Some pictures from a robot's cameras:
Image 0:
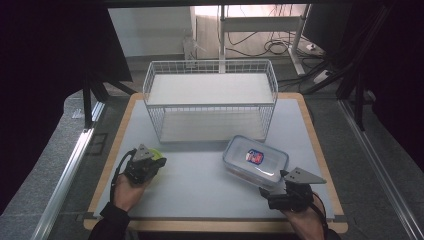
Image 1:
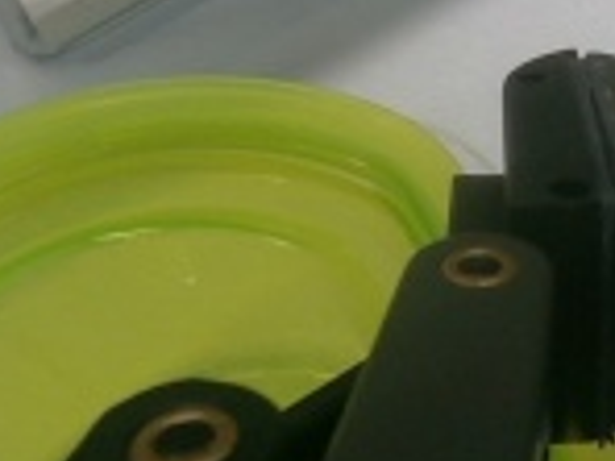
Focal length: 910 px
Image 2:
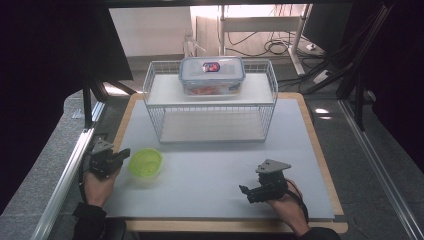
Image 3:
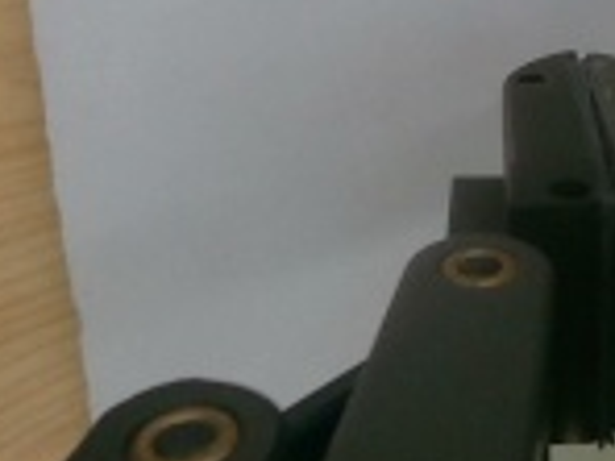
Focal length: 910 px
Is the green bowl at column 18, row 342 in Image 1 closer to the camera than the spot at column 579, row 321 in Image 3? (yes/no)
No
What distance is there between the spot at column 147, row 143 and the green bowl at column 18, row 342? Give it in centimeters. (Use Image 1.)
4.0
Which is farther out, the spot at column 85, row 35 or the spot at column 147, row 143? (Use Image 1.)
spot at column 85, row 35
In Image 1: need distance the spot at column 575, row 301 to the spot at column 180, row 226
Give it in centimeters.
10.3
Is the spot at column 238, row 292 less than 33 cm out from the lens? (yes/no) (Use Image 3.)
Yes
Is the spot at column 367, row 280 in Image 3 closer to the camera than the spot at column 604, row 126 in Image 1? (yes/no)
No
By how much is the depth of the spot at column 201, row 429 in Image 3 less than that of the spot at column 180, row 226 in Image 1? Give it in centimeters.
10.9
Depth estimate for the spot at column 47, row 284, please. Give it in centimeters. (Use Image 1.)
17.6
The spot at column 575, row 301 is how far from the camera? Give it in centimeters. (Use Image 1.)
8.4
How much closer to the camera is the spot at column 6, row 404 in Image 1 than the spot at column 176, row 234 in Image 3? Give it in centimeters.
2.5
